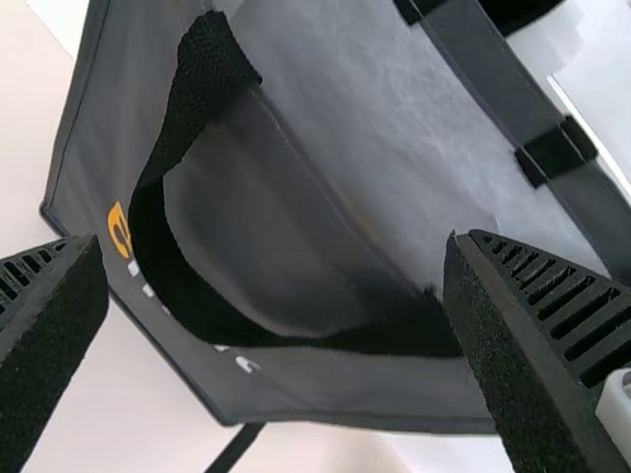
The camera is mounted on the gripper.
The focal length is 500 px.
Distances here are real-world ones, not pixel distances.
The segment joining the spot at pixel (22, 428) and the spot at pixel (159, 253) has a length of 7 inches.
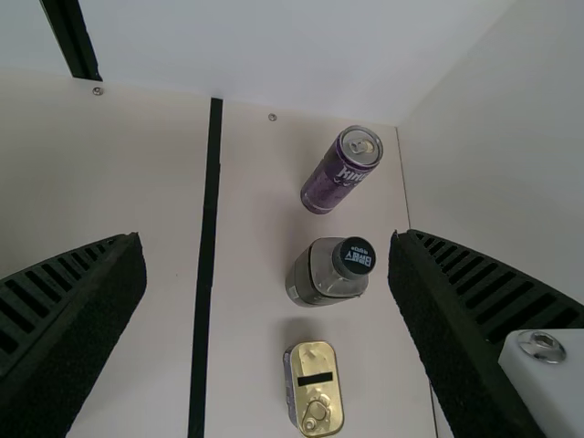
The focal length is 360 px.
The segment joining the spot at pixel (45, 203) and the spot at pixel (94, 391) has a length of 9 inches.
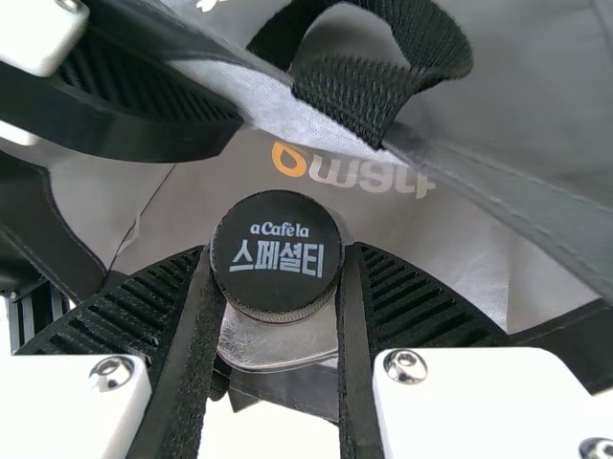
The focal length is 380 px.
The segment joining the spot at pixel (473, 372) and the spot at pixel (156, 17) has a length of 5 inches.
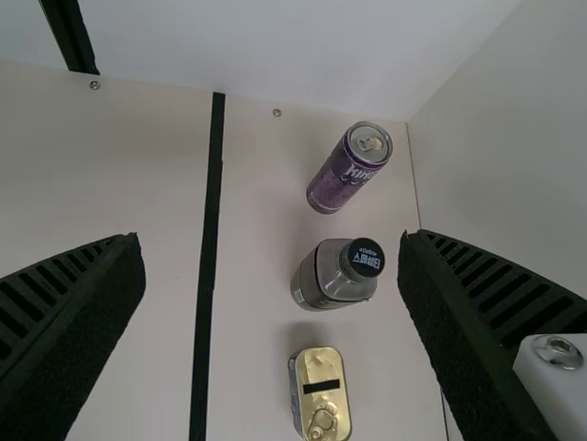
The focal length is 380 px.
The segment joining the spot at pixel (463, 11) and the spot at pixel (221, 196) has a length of 15 inches.
